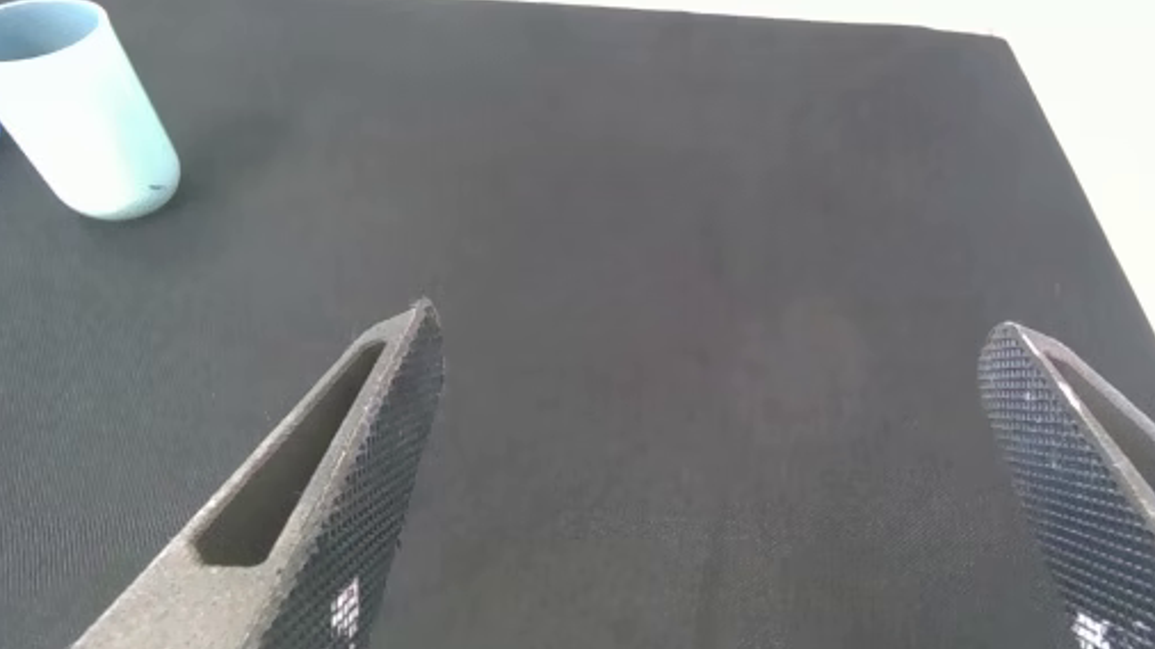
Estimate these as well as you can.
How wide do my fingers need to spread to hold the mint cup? Approx. 0.074 m
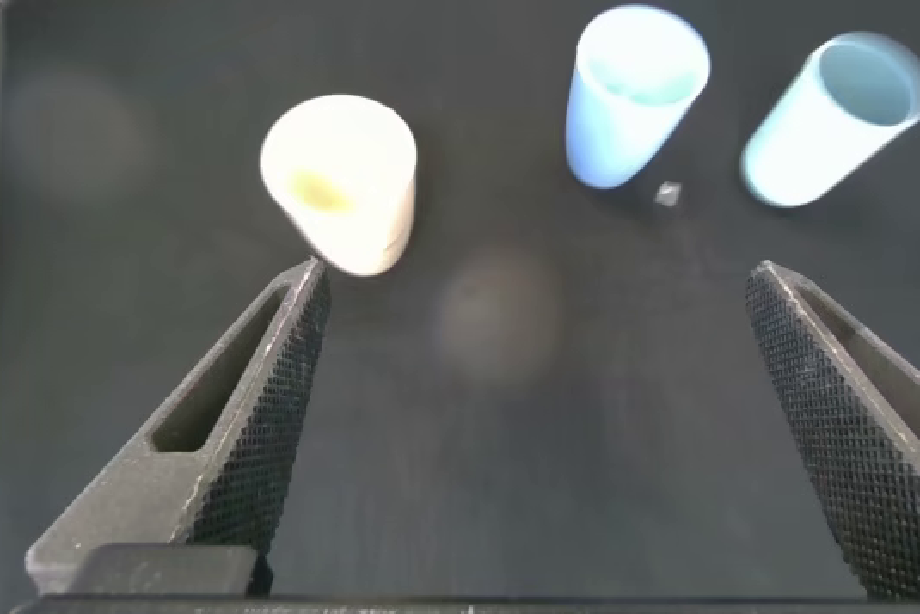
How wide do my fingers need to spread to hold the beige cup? Approx. 0.077 m
